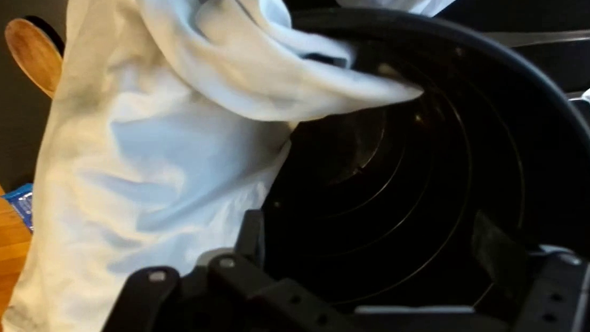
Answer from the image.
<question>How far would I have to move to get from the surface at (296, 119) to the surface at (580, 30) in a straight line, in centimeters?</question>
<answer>About 38.4 centimeters.</answer>
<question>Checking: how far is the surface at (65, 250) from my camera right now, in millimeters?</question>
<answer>About 177 millimeters.</answer>
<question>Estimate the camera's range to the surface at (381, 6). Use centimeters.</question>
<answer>About 36.2 centimeters.</answer>
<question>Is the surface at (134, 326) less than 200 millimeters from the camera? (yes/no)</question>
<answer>Yes.</answer>
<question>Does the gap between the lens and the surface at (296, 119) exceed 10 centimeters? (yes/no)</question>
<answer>Yes.</answer>
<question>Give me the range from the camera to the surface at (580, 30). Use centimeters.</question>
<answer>About 39.6 centimeters.</answer>
